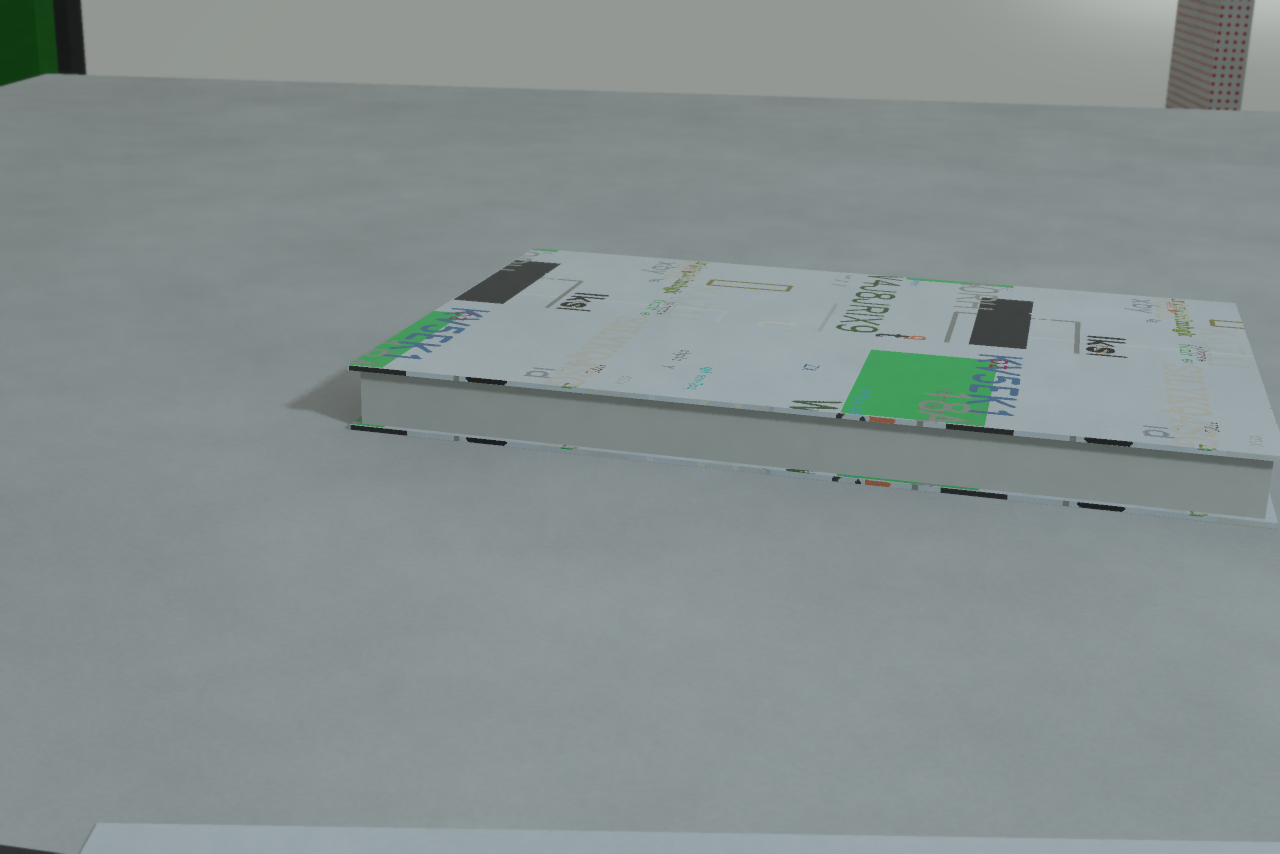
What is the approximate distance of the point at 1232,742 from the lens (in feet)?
0.707

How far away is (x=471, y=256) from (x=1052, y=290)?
16.8 cm

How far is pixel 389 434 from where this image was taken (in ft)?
1.070

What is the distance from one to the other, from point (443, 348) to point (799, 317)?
3.19 inches

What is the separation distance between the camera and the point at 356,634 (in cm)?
24.0

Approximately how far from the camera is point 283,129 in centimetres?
71.2

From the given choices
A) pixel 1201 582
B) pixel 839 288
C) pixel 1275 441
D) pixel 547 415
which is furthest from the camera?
pixel 839 288

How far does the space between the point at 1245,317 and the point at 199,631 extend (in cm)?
29.8

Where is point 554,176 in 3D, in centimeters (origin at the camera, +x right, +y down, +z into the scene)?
(-3.1, -9.1, 61.6)

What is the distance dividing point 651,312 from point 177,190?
0.855ft

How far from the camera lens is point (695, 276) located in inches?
15.95

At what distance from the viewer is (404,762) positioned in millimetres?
206

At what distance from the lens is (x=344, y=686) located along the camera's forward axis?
0.736ft

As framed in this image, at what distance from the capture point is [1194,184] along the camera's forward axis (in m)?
0.634

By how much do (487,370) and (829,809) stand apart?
0.147 metres

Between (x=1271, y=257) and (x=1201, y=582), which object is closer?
(x=1201, y=582)

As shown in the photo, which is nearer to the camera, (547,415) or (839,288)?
(547,415)

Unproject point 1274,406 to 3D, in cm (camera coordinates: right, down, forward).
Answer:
(13.5, -0.4, 35.9)

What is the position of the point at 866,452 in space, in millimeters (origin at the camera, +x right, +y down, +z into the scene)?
(41, 5, 305)

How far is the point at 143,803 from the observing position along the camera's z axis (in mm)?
195

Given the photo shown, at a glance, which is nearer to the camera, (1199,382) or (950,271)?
(1199,382)

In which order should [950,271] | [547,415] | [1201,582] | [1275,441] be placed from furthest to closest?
[950,271] > [547,415] > [1275,441] > [1201,582]
